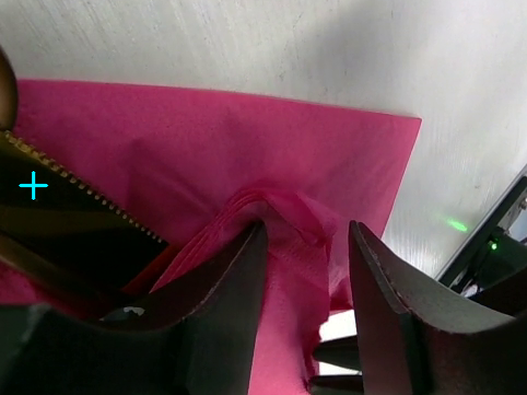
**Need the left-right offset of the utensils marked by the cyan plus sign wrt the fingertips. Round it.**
left: 5 cm

